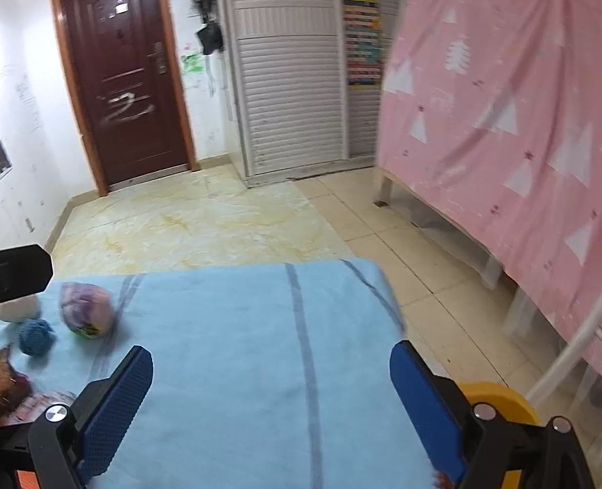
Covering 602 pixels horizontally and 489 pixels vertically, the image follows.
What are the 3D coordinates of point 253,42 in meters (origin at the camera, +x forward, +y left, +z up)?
(1.608, 0.256, 1.235)

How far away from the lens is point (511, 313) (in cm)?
101.8

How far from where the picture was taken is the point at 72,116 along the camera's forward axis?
1.836 m

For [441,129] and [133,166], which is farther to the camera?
[133,166]

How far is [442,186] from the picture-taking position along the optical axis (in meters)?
1.347

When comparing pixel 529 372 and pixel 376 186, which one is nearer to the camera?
pixel 529 372

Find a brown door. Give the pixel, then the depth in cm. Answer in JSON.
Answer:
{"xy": [123, 68], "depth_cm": 185.8}

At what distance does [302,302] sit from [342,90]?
209.3cm

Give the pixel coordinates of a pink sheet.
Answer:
(548, 119)

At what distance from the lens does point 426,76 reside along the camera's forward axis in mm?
1265

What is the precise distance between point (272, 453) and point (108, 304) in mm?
182

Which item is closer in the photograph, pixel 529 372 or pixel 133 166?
pixel 529 372

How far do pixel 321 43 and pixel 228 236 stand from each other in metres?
1.394

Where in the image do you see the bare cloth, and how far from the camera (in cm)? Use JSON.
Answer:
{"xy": [266, 349], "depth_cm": 22.4}

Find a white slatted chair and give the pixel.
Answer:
(589,327)

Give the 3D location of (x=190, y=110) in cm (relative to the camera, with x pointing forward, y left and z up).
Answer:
(224.2, 85.5, 108.9)

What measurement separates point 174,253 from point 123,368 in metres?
1.623

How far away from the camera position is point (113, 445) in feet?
0.217

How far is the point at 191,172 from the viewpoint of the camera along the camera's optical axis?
97.86 inches

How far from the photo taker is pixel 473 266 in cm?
125.6

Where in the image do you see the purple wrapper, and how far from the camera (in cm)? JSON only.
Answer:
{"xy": [86, 309], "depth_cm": 21.4}

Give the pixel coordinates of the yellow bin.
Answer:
(497,406)

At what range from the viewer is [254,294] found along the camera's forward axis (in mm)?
271
